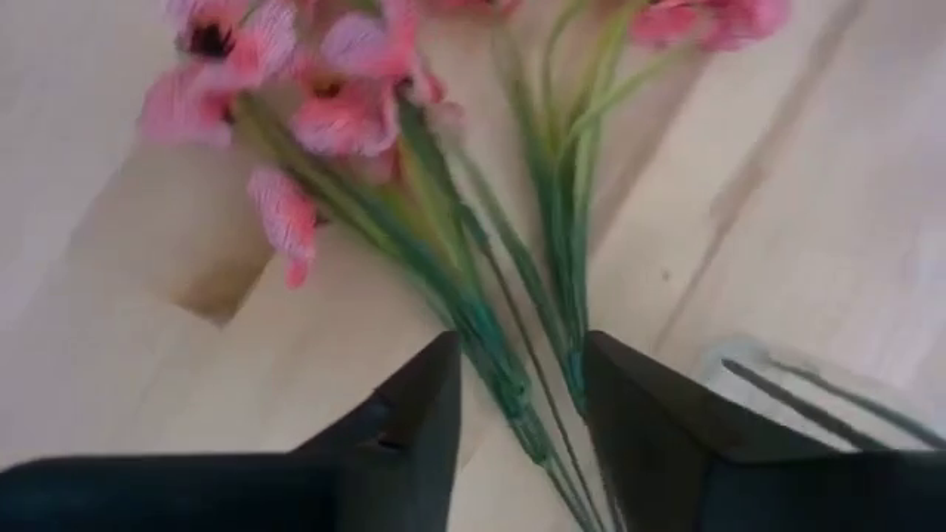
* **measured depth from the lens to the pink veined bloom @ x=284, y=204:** 11.7 centimetres
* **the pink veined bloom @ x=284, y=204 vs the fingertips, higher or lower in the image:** Higher
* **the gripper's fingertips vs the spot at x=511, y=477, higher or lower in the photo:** Higher
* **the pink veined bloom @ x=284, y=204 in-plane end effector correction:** Left: 5.8 centimetres; up: 2.9 centimetres
